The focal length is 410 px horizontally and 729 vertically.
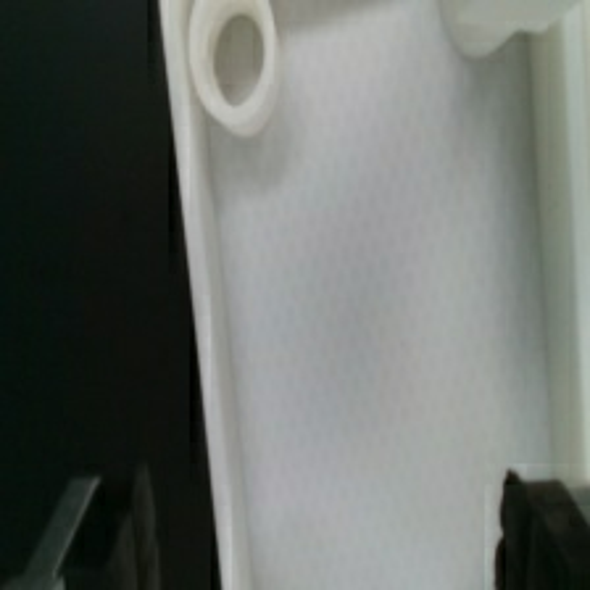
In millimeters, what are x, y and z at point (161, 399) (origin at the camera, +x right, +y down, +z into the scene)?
(-64, 29, 196)

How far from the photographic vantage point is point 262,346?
191 millimetres

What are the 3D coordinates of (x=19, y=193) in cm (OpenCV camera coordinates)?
(-12.9, -2.5, 19.3)

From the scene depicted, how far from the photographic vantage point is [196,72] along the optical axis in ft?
0.515

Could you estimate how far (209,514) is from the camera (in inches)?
7.81

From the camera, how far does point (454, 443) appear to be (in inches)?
7.47

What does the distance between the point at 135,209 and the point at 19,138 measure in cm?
5.7

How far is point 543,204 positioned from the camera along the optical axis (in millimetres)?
174

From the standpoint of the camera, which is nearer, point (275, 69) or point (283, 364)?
point (275, 69)

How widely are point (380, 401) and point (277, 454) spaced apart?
1.95 inches

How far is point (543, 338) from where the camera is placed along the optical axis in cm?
18.4

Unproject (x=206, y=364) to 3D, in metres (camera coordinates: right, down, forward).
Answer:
(-0.037, 0.017, 0.168)

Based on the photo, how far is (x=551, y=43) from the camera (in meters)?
0.159

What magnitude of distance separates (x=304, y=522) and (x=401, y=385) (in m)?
0.058

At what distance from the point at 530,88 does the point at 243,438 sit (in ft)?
0.501

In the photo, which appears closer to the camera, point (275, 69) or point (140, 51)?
point (275, 69)

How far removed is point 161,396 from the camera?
19.6cm

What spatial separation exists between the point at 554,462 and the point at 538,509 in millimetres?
131

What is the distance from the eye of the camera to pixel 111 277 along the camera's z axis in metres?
0.193

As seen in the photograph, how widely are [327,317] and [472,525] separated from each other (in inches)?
3.37
